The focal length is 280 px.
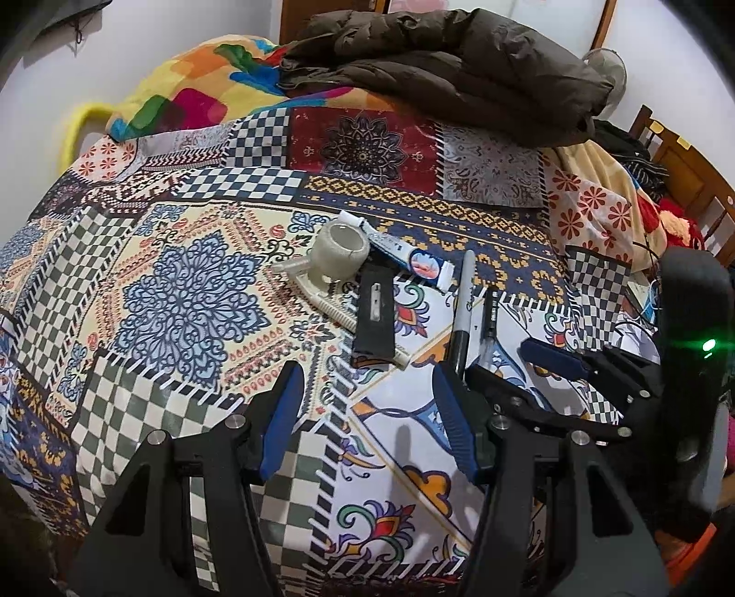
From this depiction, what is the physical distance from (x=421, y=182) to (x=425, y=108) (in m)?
0.105

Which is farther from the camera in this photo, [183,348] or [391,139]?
[391,139]

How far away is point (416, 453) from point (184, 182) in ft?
1.146

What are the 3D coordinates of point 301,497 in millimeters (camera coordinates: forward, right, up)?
(121, -36, -109)

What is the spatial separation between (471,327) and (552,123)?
0.267 m

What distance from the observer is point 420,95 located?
293 mm

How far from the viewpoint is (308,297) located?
0.610 ft

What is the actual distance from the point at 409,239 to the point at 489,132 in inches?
9.12

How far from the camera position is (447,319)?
0.649 ft

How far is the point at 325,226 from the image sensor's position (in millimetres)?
186

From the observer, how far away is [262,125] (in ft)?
1.064

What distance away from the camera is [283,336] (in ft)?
0.571

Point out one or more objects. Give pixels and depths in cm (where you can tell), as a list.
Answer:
- black cap [489, 326]: 19.5 cm
- bright multicoloured blanket [193, 87]: 35.5 cm
- black Sharpie marker [462, 308]: 19.9 cm
- squeezed white-and-blue tube [407, 257]: 21.2 cm
- flat black card [375, 319]: 17.6 cm
- red soft toy [675, 221]

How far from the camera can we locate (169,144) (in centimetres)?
35.7

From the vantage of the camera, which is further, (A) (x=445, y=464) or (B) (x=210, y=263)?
(B) (x=210, y=263)

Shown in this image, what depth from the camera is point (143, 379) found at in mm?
137

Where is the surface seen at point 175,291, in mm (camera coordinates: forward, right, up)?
(179, -146, 4)
